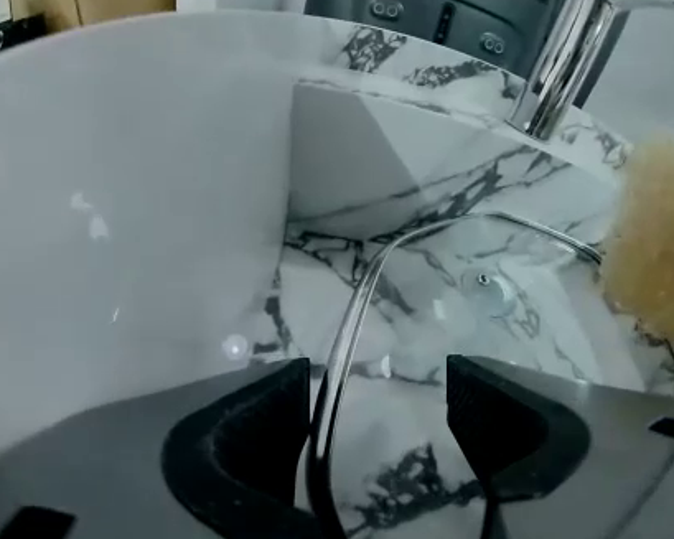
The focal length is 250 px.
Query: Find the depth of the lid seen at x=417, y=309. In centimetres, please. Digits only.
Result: 19.8
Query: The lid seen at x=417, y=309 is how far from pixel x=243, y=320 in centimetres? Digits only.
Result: 13.2
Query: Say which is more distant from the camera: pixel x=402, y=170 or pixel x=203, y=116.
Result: pixel x=402, y=170
